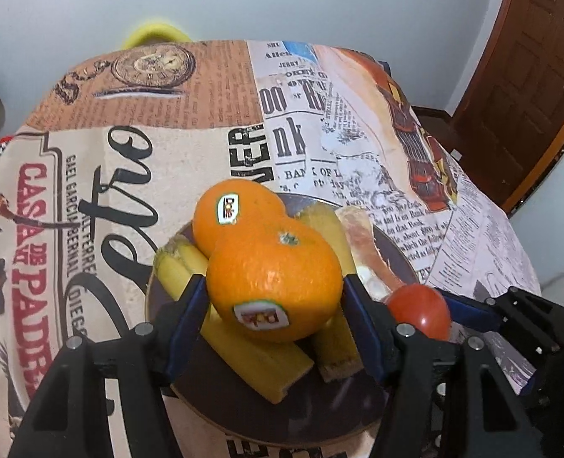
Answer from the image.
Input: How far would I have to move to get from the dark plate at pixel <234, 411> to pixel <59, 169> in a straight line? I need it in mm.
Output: 281 mm
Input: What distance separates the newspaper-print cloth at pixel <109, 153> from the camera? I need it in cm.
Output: 22.0 cm
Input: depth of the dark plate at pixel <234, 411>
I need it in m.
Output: 0.110 m
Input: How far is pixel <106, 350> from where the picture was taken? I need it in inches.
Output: 2.5 in
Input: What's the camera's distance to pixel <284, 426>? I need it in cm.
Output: 10.9 cm
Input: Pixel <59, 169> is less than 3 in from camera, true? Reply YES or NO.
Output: NO
